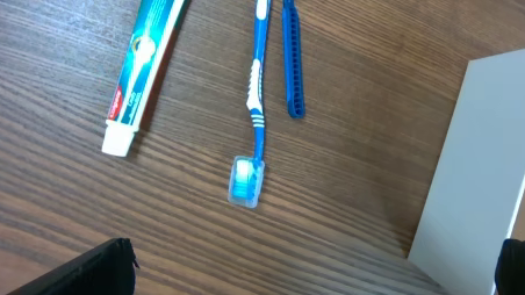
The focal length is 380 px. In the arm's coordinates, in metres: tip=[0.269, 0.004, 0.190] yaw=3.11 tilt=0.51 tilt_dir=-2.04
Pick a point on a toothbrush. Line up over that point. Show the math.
Toothbrush: at (249, 167)
Where the gripper would land: (256, 169)
Offset right in the picture: about -0.006 m
Offset up in the picture: about 0.002 m
Picture right, in the arm's axes = (cos(yaw), sin(yaw)) = (cos(3.11), sin(3.11)) = (-1.000, 0.032)
Picture up, in the arm's axes = (-sin(yaw), cos(yaw)) = (-0.032, -1.000)
Move = offset right * picture right + offset up * picture up = -0.006 * (-1.000, 0.032) + 0.002 * (-0.032, -1.000) = (0.006, -0.002) m
New position = tip + move = (0.269, 0.004) + (0.006, -0.002) = (0.275, 0.002) m
Length of the move = sqrt(0.006^2 + (-0.002)^2) = 0.006 m
Already lined up (within 0.02 m)? 0.006 < 0.02, so yes
